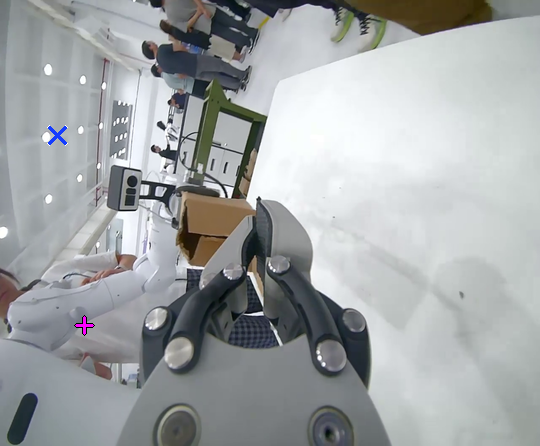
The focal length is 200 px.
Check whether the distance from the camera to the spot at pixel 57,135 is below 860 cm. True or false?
True
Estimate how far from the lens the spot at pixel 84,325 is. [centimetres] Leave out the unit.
61.6
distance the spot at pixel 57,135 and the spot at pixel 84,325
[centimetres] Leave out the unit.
562.2
